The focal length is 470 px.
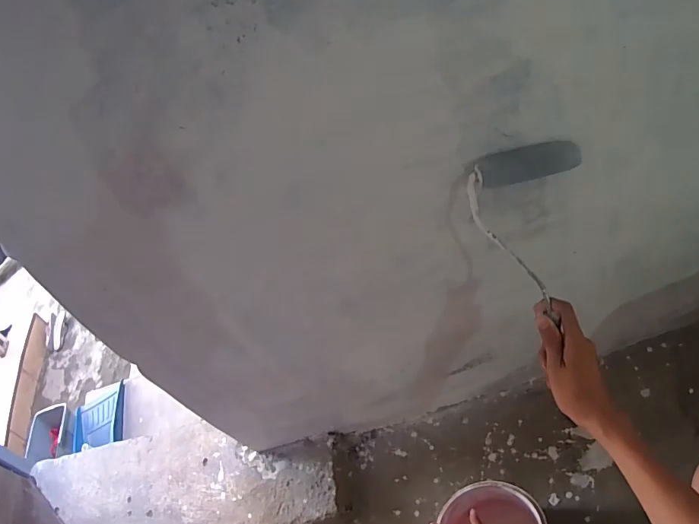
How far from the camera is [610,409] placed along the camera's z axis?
1.383 feet

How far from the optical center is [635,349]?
82.6cm

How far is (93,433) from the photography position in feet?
4.711

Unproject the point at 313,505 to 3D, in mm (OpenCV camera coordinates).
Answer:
(-96, 455, 817)

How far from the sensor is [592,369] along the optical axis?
1.459ft

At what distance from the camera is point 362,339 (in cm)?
67.7

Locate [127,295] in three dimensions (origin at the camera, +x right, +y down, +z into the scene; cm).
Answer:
(-29.8, 3.7, 56.9)

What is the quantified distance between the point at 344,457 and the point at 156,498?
19.22 inches

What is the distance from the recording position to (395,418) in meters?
0.910

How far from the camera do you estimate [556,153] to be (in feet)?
1.464

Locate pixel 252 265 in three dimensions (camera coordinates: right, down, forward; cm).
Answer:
(-11.7, 0.3, 55.2)

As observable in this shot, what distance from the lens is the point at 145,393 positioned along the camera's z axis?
140.6cm

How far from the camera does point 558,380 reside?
0.444 metres
